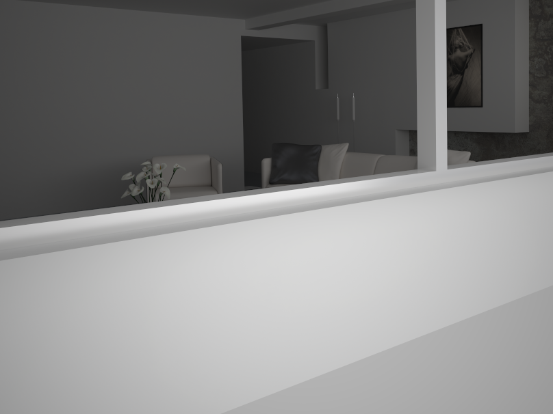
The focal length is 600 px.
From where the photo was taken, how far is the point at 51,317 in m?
2.11

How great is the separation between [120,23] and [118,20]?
4 centimetres

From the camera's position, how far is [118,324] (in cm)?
225

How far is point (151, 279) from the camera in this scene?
2.31 meters

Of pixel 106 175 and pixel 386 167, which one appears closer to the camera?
pixel 386 167

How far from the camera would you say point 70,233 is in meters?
1.78

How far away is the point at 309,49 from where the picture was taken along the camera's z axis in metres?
9.51

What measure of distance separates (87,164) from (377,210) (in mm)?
5387

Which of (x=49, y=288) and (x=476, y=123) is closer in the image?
(x=49, y=288)

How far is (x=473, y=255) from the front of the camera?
349 cm

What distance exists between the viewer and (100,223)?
6.01ft

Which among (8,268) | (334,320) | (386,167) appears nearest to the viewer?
(8,268)

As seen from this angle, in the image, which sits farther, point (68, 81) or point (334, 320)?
point (68, 81)

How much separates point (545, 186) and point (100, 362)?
2972 millimetres

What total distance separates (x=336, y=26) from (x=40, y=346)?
25.4ft

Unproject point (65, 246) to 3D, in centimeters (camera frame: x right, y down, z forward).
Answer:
(-58, 10, 170)

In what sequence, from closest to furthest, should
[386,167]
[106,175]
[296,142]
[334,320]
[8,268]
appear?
[8,268] < [334,320] < [386,167] < [106,175] < [296,142]

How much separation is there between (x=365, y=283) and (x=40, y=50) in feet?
18.3

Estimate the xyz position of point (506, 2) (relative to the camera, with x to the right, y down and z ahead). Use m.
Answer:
(2.64, -2.34, 6.60)

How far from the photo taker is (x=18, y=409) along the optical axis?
2091 millimetres

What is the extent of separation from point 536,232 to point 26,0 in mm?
5980

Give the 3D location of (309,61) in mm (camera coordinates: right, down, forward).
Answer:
(523, -2360, 9558)

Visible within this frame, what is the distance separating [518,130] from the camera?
22.3ft
